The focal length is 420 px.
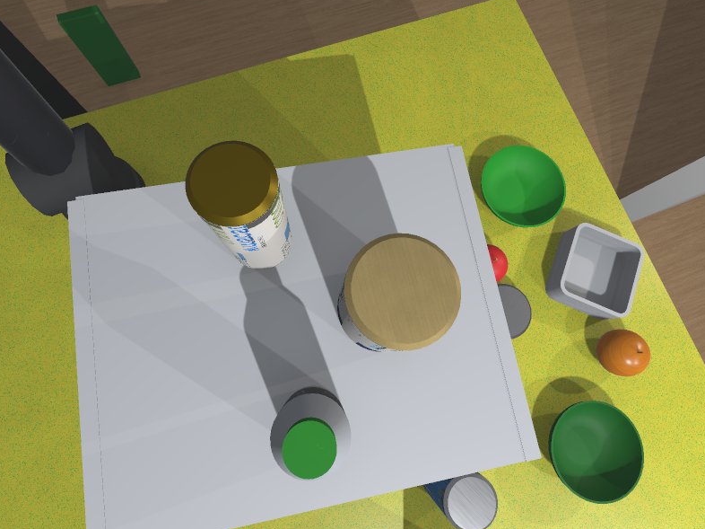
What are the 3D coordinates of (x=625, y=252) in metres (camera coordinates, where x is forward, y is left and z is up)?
(0.695, -0.448, 0.019)

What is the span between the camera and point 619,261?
70.5 cm

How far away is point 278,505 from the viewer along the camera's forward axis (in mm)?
330

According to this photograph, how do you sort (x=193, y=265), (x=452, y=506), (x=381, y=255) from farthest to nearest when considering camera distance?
(x=452, y=506), (x=193, y=265), (x=381, y=255)

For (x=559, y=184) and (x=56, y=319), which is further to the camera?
(x=559, y=184)

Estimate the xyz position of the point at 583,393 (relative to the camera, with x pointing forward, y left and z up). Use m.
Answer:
(0.658, -0.359, -0.200)

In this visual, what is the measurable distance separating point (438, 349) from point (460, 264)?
7.9 cm

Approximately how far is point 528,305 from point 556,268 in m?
0.089

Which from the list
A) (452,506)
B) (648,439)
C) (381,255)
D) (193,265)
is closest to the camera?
(381,255)

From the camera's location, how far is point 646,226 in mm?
1733

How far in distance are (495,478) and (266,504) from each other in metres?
0.423

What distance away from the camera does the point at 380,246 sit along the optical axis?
0.869 ft

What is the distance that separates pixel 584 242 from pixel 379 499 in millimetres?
519

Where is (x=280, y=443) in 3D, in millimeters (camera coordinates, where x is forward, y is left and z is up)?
(252, 43, -106)

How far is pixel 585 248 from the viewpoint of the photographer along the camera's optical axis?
2.314 ft

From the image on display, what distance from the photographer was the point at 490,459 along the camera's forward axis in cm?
34.9

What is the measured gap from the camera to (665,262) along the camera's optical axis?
1.706 meters

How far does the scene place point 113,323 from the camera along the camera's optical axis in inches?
13.72

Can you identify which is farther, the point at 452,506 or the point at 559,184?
the point at 559,184

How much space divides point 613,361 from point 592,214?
0.250m

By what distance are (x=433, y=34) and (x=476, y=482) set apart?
730mm

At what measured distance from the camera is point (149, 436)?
33.3cm

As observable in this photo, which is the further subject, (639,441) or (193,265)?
(639,441)
